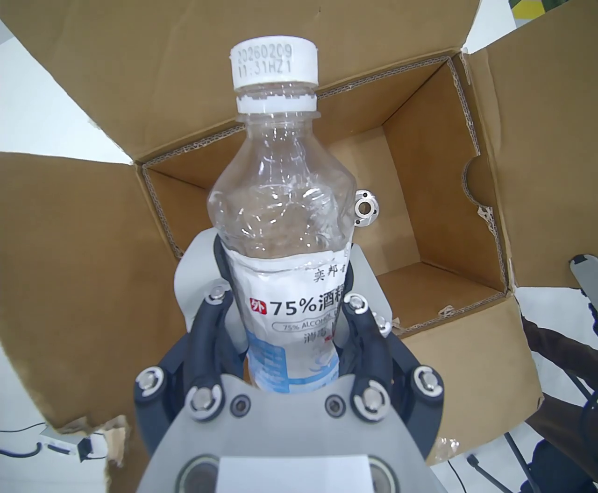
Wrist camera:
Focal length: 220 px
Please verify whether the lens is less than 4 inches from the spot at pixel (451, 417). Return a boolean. False
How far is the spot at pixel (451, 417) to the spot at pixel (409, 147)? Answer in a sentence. The direct distance between the spot at pixel (451, 417) and the spot at pixel (409, 147) works out to 11.9 inches.
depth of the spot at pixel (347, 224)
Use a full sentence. The distance from the camera to the spot at pixel (347, 224) comes out to 3.4 inches.
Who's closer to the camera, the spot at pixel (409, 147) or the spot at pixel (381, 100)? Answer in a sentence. Comparing the spot at pixel (409, 147) and the spot at pixel (381, 100), the smaller distance from the camera belongs to the spot at pixel (381, 100).
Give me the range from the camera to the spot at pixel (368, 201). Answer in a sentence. Looking through the camera, the spot at pixel (368, 201) is about 12.2 inches away.
